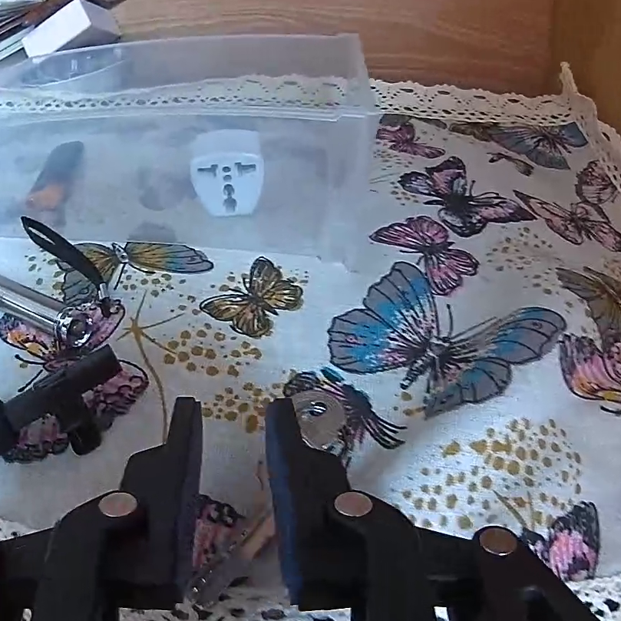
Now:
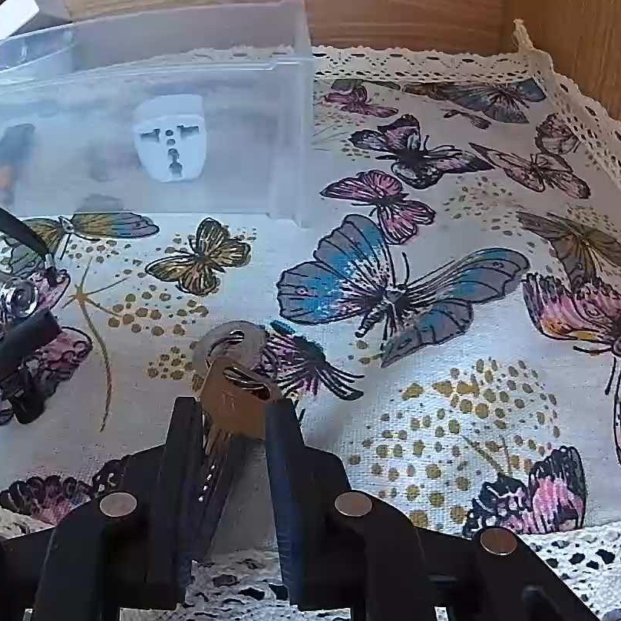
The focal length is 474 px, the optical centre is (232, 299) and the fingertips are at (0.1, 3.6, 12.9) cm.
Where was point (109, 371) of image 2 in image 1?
[165, 409]
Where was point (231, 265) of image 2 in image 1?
[284, 308]
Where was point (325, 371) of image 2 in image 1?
[371, 421]
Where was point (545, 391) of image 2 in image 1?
[571, 450]
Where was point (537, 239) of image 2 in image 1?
[575, 298]
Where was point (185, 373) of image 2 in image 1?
[239, 414]
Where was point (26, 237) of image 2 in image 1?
[79, 263]
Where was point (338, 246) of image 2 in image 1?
[386, 294]
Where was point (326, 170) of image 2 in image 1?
[376, 213]
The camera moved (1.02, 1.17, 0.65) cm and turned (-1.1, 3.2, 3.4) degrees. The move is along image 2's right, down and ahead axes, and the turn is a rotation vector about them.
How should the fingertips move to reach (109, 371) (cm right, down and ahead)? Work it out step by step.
Match in image 1: (165, 409)
Lens distortion: small
Without the rotation = (165, 409) rotated by (1.1, -3.2, -3.4) degrees = (145, 405)
Disparity in x = 145 - 109 = 36 px
Pixels from centre = 145 - 232 = -87 px
Depth = (focal length * move right - pixels from centre * move ahead) / disparity = (474 * 1.02 - (-87) * 0.65) / 36 = (483.48 - (-56.55)) / 36 = 540.03 / 36 = 15.0 cm
Right of the camera: about -4.0 cm
Down from the camera: about 2.4 cm
From the fingertips = (right, down, depth) - fingertips = (-4.0, 2.4, 15.0) - (0.1, 3.6, 12.9) = (-4.1, -1.2, 2.1) cm
Would the fingertips close on that exact spot? no
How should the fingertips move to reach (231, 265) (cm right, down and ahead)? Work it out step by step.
Match in image 1: (284, 308)
Lens distortion: small
Without the rotation = (284, 308) rotated by (1.1, -3.2, -3.4) degrees = (258, 297)
Disparity in y = 297 - 265 = 32 px
Pixels from centre = 297 - 299 = -2 px
Depth = (focal length * move down - pixels from centre * move ahead) / disparity = (474 * 1.17 - (-2) * 0.65) / 32 = (554.58 - (-1.3)) / 32 = 555.88 / 32 = 17.4 cm
Right of the camera = (x - centre x) * depth / focal length = (231 - 232) * 17.4 / 474 = 0.0 cm
Down from the camera = (y - centre y) * depth / focal length = (265 - 299) * 17.4 / 474 = -1.2 cm
From the fingertips = (right, down, depth) - fingertips = (0.0, -1.2, 17.4) - (0.1, 3.6, 12.9) = (-0.1, -4.8, 4.5) cm
Would the fingertips close on that exact spot? no
